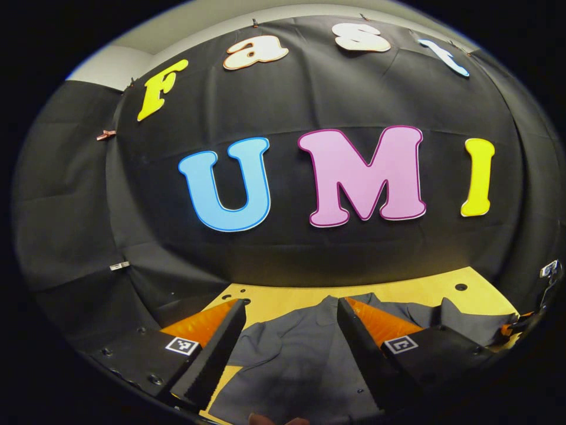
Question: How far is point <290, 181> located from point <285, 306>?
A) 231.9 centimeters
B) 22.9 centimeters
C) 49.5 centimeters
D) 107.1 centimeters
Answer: C)

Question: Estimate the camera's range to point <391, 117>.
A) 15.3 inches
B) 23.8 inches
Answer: A)

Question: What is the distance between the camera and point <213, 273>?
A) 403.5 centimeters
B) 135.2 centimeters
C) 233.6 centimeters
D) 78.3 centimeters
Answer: D)

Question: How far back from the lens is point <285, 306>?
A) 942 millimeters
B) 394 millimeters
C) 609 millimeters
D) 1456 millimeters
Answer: C)

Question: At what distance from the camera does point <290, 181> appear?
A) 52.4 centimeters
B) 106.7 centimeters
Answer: A)

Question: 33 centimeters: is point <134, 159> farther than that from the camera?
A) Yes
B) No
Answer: A)

